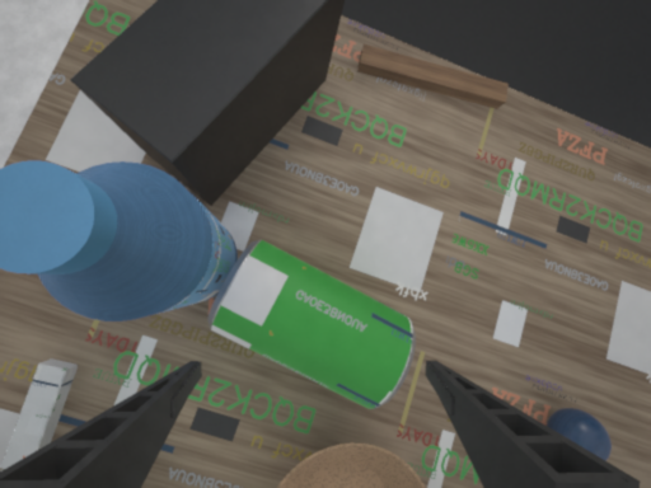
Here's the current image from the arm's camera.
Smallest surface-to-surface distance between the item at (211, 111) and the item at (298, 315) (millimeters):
46
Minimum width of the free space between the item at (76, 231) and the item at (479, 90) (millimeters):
172
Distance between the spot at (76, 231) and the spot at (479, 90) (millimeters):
308
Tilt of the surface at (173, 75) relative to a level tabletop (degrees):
0
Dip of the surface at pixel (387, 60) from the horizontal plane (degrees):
0
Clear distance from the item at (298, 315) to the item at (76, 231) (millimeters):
4
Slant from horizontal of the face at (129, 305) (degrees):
59
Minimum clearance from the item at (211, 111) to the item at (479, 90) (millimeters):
29
